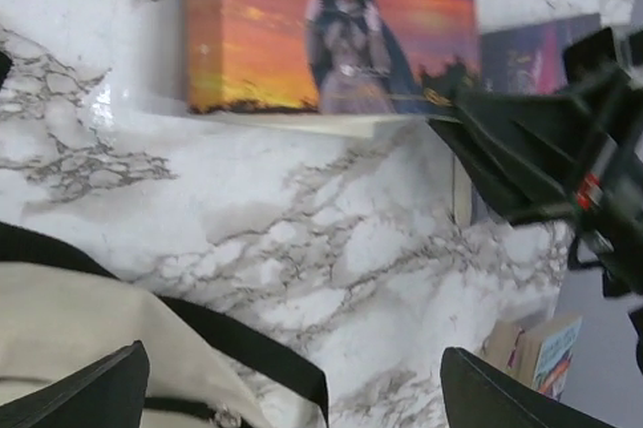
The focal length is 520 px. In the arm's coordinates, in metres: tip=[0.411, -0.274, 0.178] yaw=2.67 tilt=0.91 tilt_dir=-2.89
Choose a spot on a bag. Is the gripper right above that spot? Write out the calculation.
Bag: pixel (32, 379)
Spot straight below the gripper: (92, 261)
Gap right in the image ~ -0.039 m
Gap up in the image ~ -0.043 m
Image right, in the arm's axes = (cos(yaw), sin(yaw)) = (cos(2.67), sin(2.67)) = (-0.891, 0.454)
Image up, in the arm's axes = (-sin(yaw), cos(yaw)) = (-0.454, -0.891)
Move = gap right * image right + gap up * image up = -0.039 * (-0.891, 0.454) + (-0.043) * (-0.454, -0.891) = (0.054, 0.021) m
Goal = tip + move = (0.411, -0.274) + (0.054, 0.021) = (0.465, -0.253) m
Distance to move = sqrt(0.054**2 + 0.021**2) = 0.058 m
Lined up (within 0.02 m)? 0.058 >= 0.02, so no
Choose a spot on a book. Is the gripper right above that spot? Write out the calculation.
Book: pixel (326, 40)
Spot straight below the gripper: (92, 261)
Gap right in the image ~ 0.101 m
Gap up in the image ~ 0.100 m
Image right, in the arm's axes = (cos(yaw), sin(yaw)) = (cos(2.67), sin(2.67)) = (-0.891, 0.454)
Image up, in the arm's axes = (-sin(yaw), cos(yaw)) = (-0.454, -0.891)
Move = gap right * image right + gap up * image up = 0.101 * (-0.891, 0.454) + 0.100 * (-0.454, -0.891) = (-0.135, -0.043) m
Goal = tip + move = (0.411, -0.274) + (-0.135, -0.043) = (0.276, -0.317) m
Distance to move = sqrt((-0.135)**2 + (-0.043)**2) = 0.142 m
Lined up (within 0.02 m)? 0.142 >= 0.02, so no
